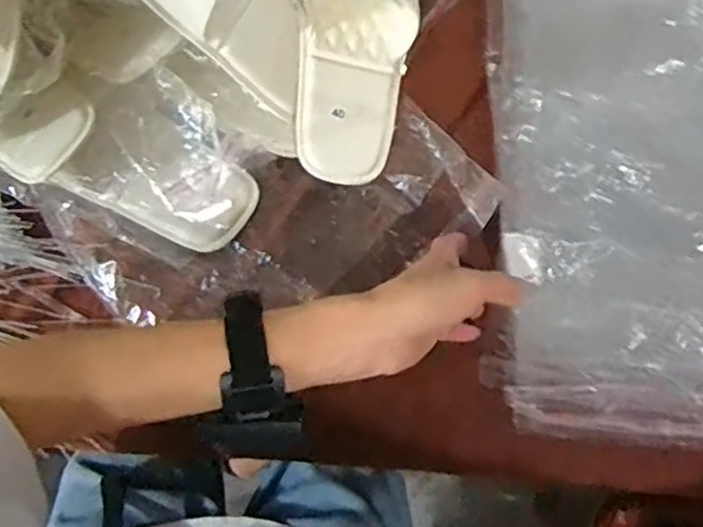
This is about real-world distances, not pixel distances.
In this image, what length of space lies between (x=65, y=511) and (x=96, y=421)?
368 mm

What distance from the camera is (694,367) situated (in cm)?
46.2

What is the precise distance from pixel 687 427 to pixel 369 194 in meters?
0.28

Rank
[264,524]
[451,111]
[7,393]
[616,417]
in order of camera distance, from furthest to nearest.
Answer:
[264,524]
[451,111]
[616,417]
[7,393]

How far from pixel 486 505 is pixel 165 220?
89.7 centimetres

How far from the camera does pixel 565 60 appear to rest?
535 mm

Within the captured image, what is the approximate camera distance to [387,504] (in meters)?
0.69

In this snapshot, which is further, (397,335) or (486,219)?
(486,219)

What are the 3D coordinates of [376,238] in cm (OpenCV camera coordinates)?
(1.9, -2.0, 52.4)

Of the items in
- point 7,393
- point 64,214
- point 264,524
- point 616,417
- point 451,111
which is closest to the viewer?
point 7,393

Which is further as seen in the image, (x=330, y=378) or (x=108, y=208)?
(x=108, y=208)

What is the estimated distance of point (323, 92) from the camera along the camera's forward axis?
52.0cm

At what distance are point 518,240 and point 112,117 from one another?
0.32 meters

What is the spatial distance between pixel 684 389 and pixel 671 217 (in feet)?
0.41

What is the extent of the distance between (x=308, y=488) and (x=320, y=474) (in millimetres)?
18

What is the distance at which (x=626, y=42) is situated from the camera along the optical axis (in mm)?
537

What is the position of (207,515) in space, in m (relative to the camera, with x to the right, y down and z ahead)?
(-0.141, 0.246, 0.670)

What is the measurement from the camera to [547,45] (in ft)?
1.76

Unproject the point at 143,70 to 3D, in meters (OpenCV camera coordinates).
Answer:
(-0.160, -0.148, 0.511)

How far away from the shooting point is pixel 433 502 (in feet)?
3.91

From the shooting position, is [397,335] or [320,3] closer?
[397,335]

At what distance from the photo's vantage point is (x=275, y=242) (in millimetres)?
533

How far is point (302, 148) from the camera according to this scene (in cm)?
52.4
